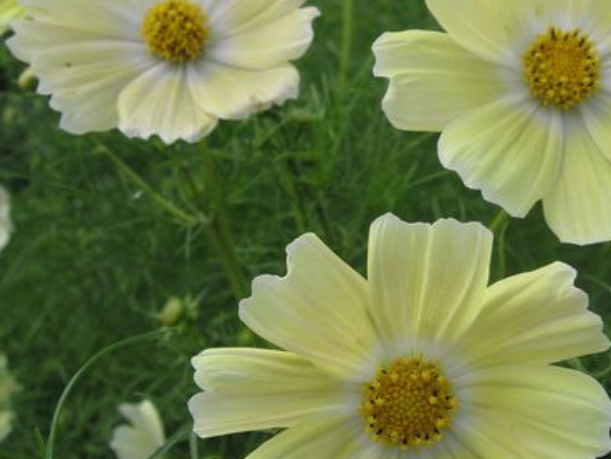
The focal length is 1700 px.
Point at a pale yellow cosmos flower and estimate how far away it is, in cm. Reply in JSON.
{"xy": [408, 411], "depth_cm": 28.5}
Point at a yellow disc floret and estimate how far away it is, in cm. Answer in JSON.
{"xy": [408, 403], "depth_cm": 28.6}
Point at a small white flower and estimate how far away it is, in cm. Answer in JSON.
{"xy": [168, 15], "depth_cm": 34.7}
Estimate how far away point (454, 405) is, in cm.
28.6
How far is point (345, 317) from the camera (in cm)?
27.9
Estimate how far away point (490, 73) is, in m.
0.311
